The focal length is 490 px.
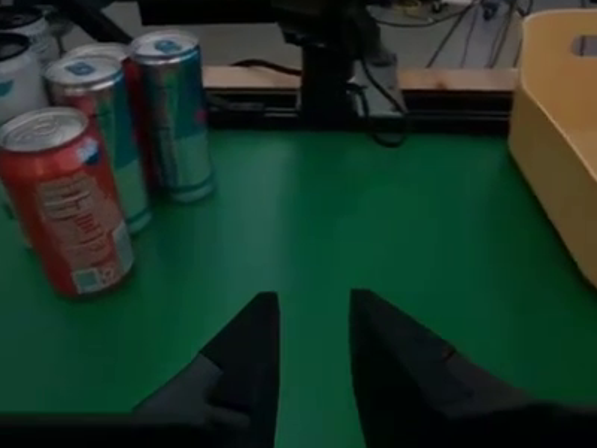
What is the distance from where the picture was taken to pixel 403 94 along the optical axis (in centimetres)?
56.9

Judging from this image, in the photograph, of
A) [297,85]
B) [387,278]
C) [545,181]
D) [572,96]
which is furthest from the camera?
[297,85]

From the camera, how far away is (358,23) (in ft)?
1.539

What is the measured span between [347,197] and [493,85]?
277mm

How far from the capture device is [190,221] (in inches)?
15.93

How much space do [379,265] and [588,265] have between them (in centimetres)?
13.9

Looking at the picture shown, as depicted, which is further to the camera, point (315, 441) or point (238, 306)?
point (238, 306)

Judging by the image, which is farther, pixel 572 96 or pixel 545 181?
pixel 572 96

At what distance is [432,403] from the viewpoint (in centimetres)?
6.3

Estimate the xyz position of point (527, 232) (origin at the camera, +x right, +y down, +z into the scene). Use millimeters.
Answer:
(180, 7, 399)

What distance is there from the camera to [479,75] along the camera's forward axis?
0.615 m

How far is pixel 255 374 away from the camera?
67mm

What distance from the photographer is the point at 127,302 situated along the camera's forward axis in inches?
13.13

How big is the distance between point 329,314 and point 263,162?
202 millimetres

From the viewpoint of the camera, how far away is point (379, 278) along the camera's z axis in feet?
1.169

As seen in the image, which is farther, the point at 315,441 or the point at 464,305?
the point at 464,305

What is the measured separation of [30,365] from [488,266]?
32.3cm

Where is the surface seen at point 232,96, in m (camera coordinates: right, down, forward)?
(-0.078, -0.147, 0.555)

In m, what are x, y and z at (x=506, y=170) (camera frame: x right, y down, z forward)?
(0.193, -0.049, 0.470)

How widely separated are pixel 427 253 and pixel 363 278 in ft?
0.192

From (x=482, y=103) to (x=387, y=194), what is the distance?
0.684 ft

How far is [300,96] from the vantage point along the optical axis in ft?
1.717

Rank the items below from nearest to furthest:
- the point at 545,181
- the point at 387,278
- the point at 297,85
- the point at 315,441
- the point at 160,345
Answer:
the point at 315,441
the point at 160,345
the point at 387,278
the point at 545,181
the point at 297,85
